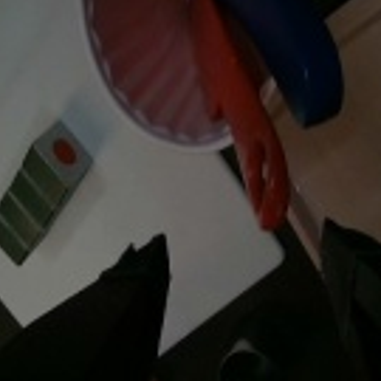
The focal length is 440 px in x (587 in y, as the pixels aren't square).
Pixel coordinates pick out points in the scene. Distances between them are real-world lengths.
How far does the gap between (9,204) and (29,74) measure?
0.260 ft

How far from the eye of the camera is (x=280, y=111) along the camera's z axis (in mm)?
306

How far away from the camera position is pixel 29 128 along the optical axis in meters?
0.382

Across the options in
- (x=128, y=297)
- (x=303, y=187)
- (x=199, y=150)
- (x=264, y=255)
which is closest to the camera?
(x=128, y=297)

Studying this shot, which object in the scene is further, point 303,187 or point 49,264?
point 49,264

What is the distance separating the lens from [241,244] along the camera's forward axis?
35.4 centimetres

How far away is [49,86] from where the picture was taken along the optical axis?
0.361m

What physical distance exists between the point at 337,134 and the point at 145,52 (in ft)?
0.456

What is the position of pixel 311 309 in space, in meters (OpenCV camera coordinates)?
(0.099, 0.073, 0.354)

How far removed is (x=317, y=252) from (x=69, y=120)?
0.212 meters

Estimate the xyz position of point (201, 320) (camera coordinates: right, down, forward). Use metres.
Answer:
(0.010, 0.087, 0.394)

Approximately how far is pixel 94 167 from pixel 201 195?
0.306 feet

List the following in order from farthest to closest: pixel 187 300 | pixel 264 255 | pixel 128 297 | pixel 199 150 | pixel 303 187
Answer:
pixel 187 300 > pixel 264 255 > pixel 303 187 > pixel 199 150 > pixel 128 297

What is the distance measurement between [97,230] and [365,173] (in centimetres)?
22.8

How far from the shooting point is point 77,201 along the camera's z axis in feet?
1.288

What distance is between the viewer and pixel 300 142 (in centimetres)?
31.0

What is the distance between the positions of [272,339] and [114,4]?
0.776 feet

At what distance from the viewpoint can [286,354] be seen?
372 mm

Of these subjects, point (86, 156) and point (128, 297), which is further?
point (86, 156)

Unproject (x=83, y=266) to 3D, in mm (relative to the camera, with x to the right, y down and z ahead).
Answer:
(-99, 53, 416)

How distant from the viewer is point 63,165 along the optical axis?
347mm

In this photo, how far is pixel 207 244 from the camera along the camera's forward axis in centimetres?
36.4

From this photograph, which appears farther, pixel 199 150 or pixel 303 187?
pixel 303 187
